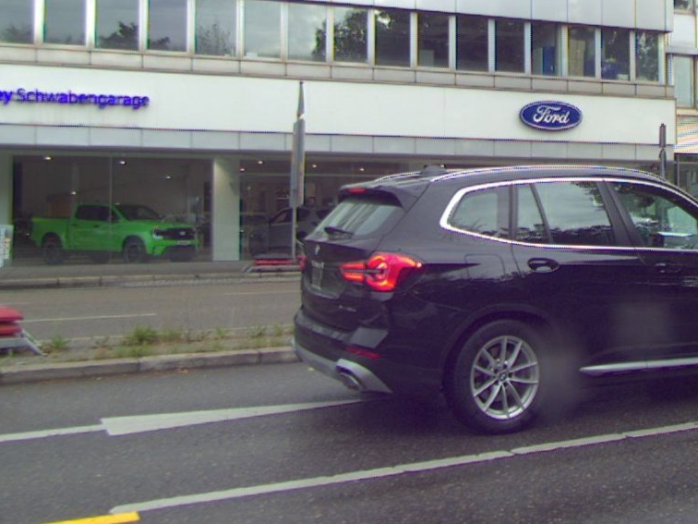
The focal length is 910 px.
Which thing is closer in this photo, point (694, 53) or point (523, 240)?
point (523, 240)

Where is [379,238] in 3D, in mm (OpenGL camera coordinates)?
(190, 135, -5525)

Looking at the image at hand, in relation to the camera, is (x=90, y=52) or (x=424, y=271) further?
(x=90, y=52)

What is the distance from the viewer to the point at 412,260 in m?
5.47

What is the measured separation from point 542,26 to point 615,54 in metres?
2.56

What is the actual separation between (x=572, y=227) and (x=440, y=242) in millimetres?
1275

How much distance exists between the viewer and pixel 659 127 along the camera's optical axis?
92.3ft

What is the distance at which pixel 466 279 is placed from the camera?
18.3 ft

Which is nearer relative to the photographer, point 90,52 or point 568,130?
point 90,52

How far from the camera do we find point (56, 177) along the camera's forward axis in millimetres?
38300

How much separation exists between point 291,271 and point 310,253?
0.18 meters

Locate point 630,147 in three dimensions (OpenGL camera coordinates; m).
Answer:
(8.97, 3.47, -27.98)

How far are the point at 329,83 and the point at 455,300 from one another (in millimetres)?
20767

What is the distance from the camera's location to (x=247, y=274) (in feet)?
69.3

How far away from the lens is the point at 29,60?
23.8 meters

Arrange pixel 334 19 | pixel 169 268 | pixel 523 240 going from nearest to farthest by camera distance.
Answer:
pixel 523 240
pixel 169 268
pixel 334 19

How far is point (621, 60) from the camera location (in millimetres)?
29191

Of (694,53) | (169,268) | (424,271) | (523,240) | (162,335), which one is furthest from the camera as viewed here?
(694,53)

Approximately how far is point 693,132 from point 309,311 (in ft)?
97.3

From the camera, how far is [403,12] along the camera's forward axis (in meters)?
28.1

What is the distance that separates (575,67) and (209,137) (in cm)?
1148

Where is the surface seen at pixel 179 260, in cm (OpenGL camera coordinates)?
(-425, 9, -2427)

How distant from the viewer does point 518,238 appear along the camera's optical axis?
573 centimetres
